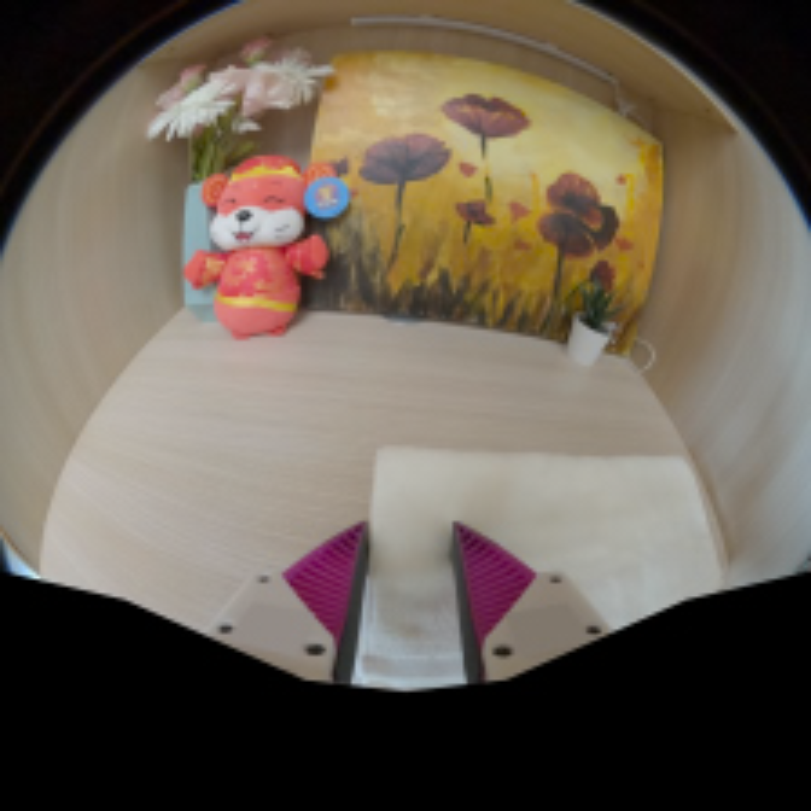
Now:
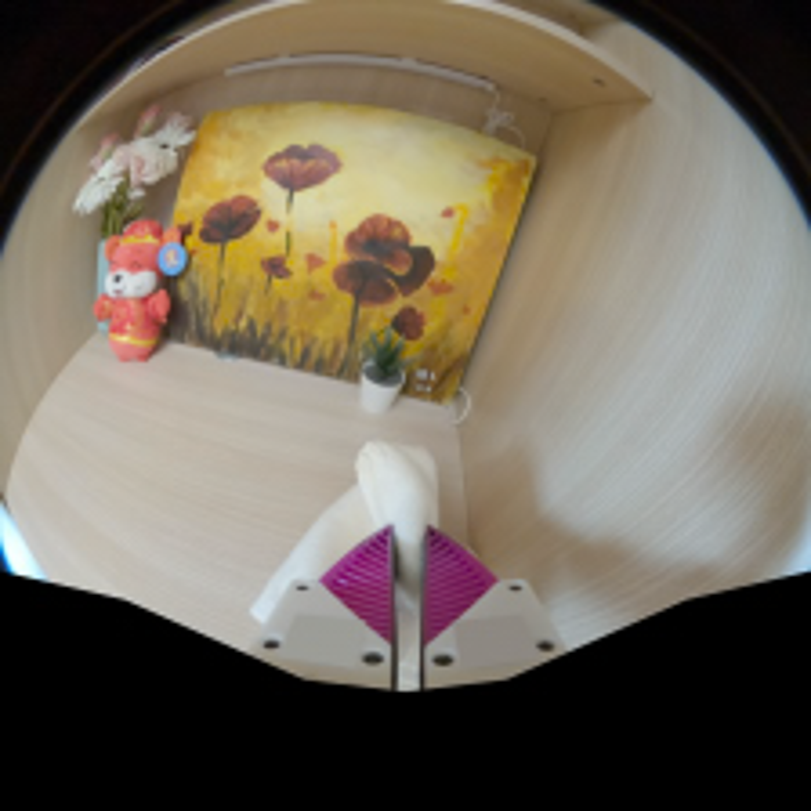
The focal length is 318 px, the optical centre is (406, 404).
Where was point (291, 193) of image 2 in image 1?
[483, 139]
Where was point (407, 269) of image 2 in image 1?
[600, 226]
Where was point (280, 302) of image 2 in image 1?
[482, 251]
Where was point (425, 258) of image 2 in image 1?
[611, 217]
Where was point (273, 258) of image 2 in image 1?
[471, 204]
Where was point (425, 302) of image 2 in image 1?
[614, 257]
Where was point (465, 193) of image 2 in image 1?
[628, 165]
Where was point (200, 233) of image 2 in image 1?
[362, 172]
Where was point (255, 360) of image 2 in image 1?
[443, 321]
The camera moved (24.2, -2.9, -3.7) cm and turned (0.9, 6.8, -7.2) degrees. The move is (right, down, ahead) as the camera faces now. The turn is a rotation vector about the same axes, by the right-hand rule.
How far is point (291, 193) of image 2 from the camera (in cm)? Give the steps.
Match in image 1: (483, 139)
Lens distortion: too large to triangulate
Depth by eye ≈ 31.5 cm
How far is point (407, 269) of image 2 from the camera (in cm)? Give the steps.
Match in image 1: (600, 226)
Lens distortion: too large to triangulate
Depth by eye ≈ 37.6 cm
